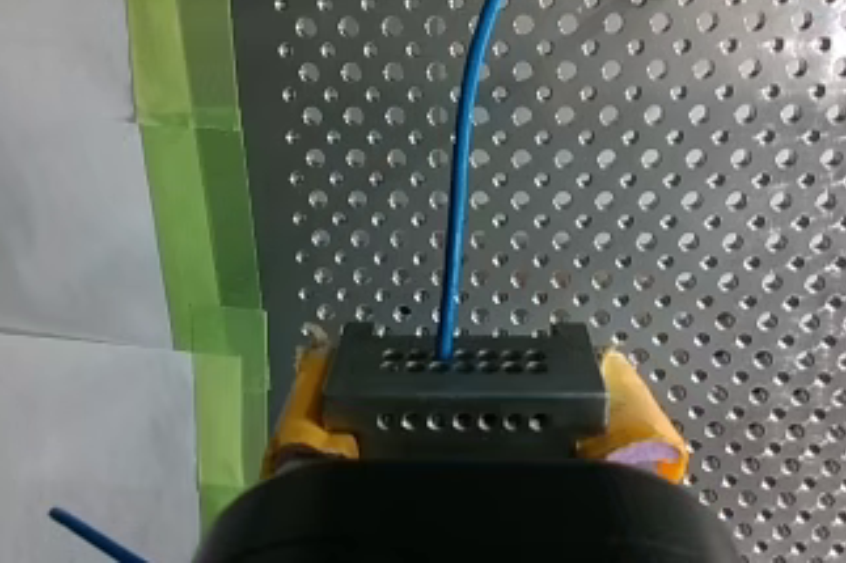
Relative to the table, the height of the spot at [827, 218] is 0 cm.
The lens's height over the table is 37 cm.
